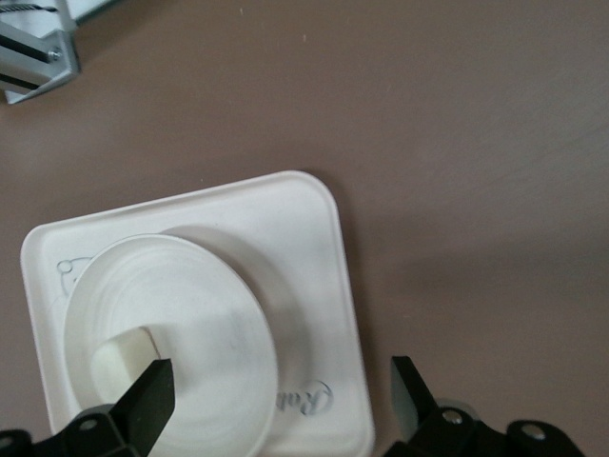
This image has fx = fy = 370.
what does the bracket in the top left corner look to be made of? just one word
metal
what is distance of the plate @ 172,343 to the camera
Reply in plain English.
The camera is 30.9 cm from the plate @ 172,343.
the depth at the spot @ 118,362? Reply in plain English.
31.5 cm from the camera.
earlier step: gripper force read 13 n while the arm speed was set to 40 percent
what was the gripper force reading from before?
the gripper force read 13 n.
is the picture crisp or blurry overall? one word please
blurry
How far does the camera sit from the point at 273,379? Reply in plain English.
Looks like 28.4 cm.
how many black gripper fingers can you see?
there are two black gripper fingers in view.
